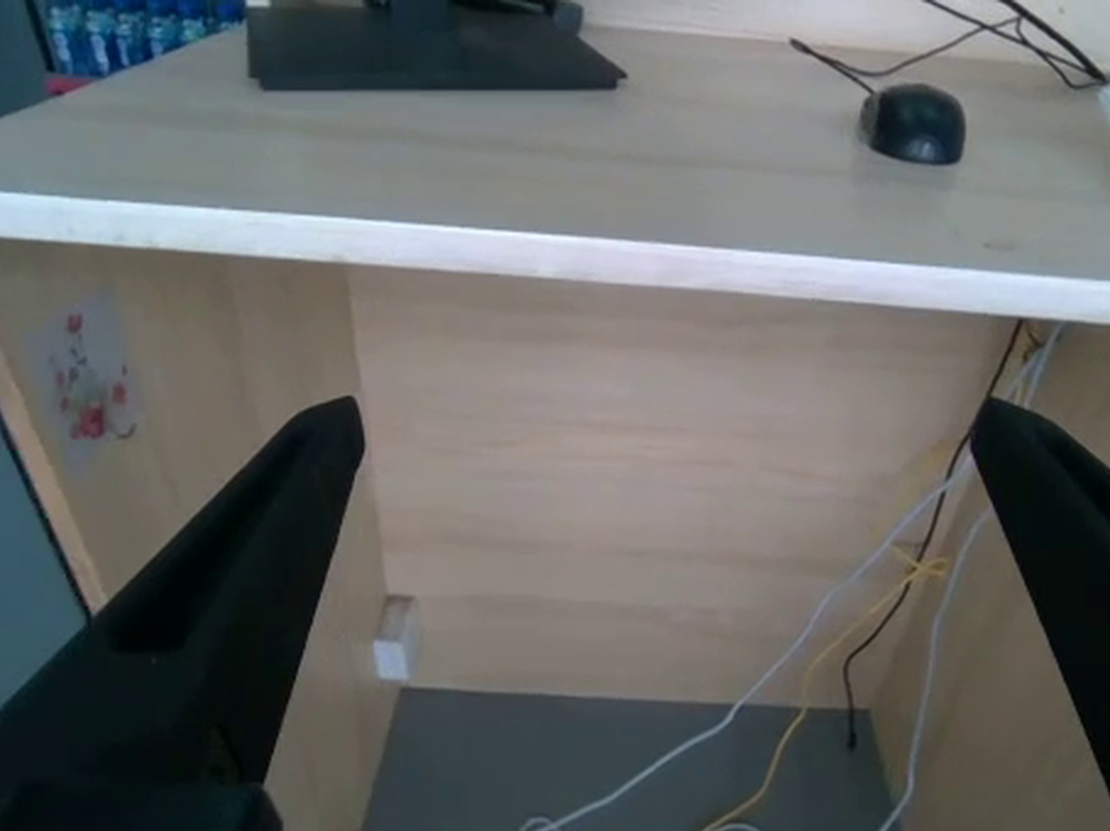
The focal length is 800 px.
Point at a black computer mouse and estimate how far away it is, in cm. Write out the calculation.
Location: (913, 113)
Endpoints: (861, 117), (963, 127)
Size in the image = sqrt((963 - 861)**2 + (127 - 117)**2) = 102 px
Actual size ~ 5.6 cm
Depth = focal length * actual size / size in the image = 800 * 5.6 / 102 = 43.9 cm
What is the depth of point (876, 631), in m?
1.14
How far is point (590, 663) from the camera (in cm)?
123.1
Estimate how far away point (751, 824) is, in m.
1.12
